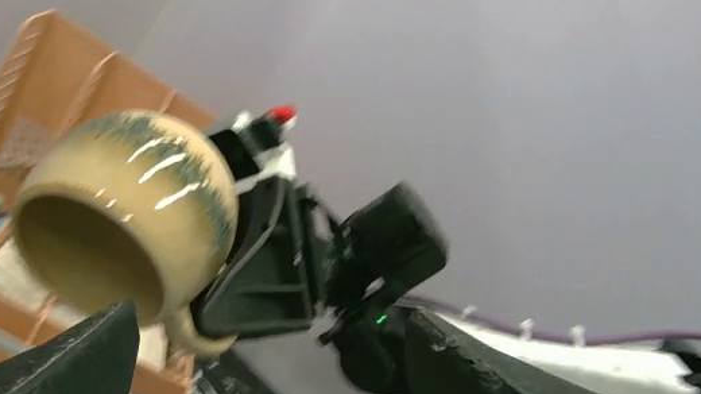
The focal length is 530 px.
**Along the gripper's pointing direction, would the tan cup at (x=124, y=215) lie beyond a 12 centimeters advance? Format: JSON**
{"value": false}

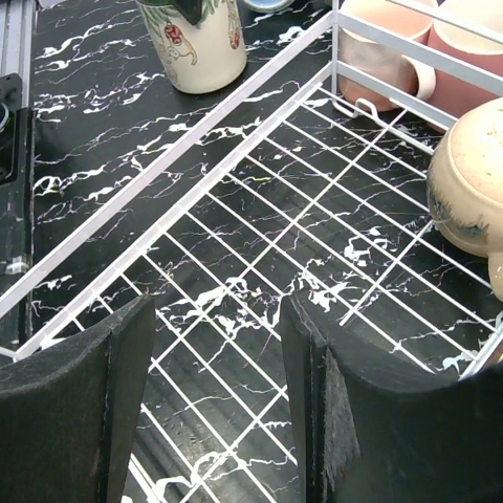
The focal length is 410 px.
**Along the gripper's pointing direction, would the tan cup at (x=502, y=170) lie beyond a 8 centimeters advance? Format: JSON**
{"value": true}

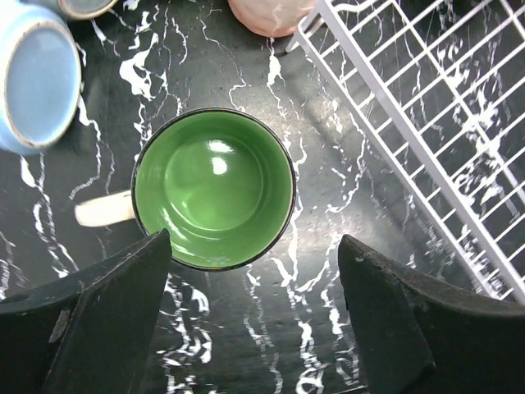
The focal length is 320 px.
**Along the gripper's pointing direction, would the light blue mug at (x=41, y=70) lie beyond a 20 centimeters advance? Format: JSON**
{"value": false}

